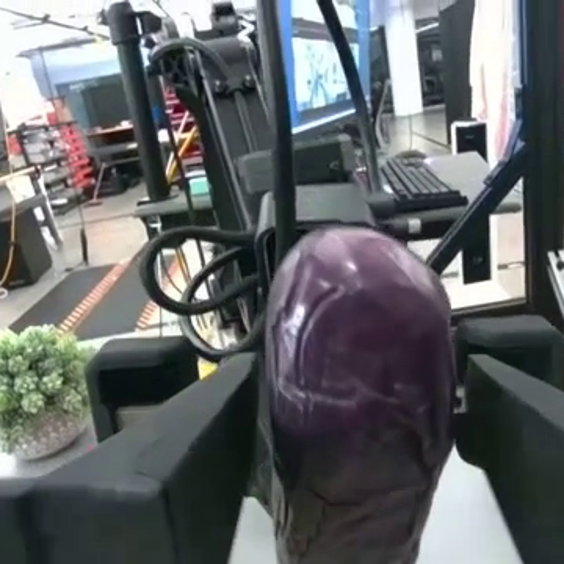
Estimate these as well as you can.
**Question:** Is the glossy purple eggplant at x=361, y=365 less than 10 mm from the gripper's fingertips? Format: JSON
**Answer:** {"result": false}

